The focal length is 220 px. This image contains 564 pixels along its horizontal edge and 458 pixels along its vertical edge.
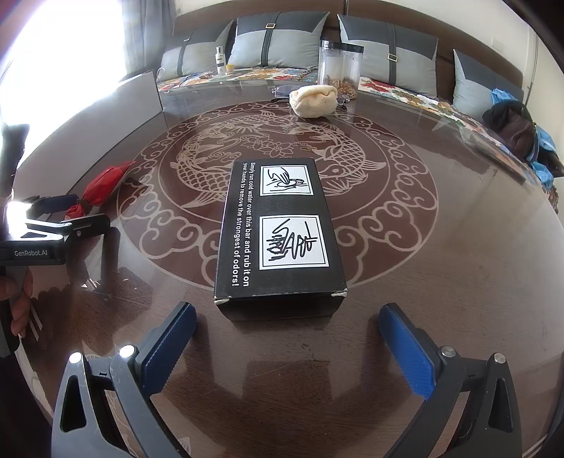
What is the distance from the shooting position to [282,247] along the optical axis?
3.97 inches

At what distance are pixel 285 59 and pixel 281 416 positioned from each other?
1.33m

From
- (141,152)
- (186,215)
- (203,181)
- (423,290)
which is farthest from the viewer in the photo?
(141,152)

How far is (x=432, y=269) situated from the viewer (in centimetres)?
12.9

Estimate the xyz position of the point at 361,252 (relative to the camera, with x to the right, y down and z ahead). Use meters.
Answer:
(0.050, 0.007, 0.139)

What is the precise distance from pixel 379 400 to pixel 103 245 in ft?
0.77

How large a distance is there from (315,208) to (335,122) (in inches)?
8.52

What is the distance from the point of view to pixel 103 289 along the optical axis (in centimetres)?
11.9

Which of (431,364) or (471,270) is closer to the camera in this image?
(431,364)

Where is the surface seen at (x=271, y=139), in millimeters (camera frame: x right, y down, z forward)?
(-16, -118, 229)

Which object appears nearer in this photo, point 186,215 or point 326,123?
point 186,215

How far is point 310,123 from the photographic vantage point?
257mm

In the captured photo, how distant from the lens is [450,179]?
0.20 metres

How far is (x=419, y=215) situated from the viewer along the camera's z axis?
0.16 metres

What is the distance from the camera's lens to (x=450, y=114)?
64.1cm

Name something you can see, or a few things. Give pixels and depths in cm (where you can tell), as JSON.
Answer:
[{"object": "box", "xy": [278, 229], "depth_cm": 10.7}, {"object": "window", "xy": [53, 46]}, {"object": "cushions", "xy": [278, 39]}]

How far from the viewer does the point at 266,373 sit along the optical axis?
9.6 cm

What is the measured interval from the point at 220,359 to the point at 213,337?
0.01 meters
